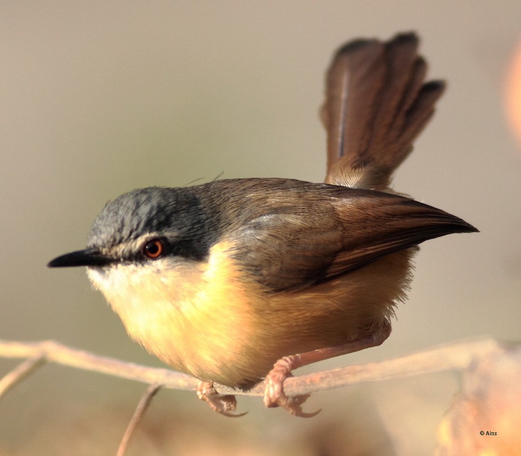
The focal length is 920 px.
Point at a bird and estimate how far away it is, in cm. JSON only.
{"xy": [279, 243], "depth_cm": 17.9}
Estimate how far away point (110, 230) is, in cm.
16.7
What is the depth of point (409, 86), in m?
0.213
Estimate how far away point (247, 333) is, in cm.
16.7
